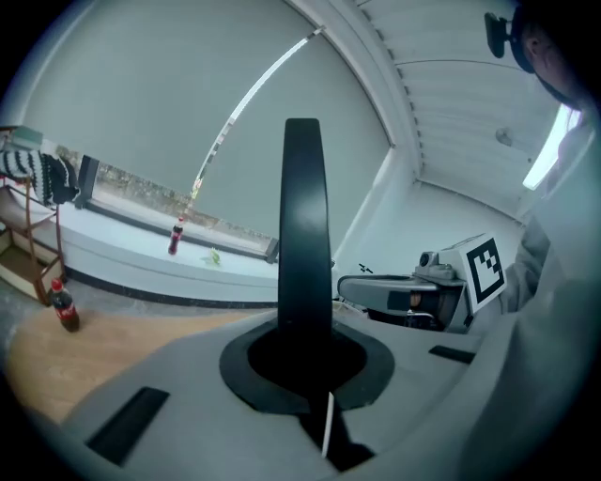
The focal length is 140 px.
Pick the farther one: the surface at (377, 180) or the surface at (195, 225). the surface at (377, 180)
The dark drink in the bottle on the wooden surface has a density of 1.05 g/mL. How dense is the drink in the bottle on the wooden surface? 1.05 g/mL
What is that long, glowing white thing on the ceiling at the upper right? It is a ceiling light.
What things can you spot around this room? Bottles, a shelf, striped cloth, window blinds, a person, a marker cube
Is it the dark vertical bar at (305, 225) or the surface at (339, 147) that's farther from the camera? the surface at (339, 147)
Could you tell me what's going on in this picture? A wide fisheye view shows a room with large grey blinds over the windows and a pale ledge beneath them. Dark bottles with red labels stand on the ledge and on a wooden surface at the left. A person stands at the right, near a device with a black-and-white marker on it.
